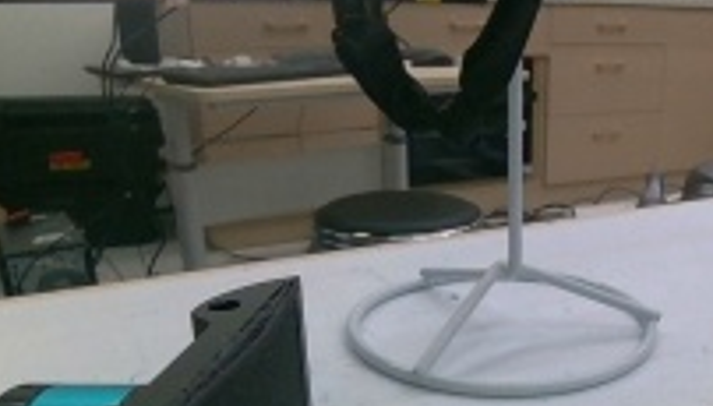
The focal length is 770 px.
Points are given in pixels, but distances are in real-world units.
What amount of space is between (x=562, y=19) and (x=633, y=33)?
337 millimetres

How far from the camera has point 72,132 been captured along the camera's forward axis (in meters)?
2.663

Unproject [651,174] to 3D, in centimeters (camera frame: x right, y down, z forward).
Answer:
(123.3, -12.9, 309.0)

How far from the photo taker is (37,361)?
33.2 centimetres

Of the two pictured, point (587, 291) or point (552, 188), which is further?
point (552, 188)

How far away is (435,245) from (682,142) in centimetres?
298.1

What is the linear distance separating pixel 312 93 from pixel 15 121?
1460mm

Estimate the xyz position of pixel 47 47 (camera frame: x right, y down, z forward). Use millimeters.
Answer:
(-1045, -526, 3007)

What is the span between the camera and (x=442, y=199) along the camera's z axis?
4.914ft

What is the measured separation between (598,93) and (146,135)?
1628 mm

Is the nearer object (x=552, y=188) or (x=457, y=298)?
(x=457, y=298)

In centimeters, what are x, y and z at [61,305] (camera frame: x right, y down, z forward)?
(-13.8, 5.0, 39.8)

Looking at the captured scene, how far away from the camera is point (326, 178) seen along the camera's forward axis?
2016mm

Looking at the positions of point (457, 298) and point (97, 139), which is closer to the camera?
point (457, 298)

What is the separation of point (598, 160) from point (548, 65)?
0.451 metres

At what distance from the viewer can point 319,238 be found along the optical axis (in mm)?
1397

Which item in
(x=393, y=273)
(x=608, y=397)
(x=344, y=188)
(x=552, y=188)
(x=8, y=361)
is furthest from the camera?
(x=552, y=188)

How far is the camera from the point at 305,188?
1.988 metres

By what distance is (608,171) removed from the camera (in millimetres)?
3020

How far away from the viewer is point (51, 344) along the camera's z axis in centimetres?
35.0

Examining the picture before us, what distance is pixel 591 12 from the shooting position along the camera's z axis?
2840 mm

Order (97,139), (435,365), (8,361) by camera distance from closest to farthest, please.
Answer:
(435,365), (8,361), (97,139)

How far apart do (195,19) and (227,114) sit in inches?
11.15
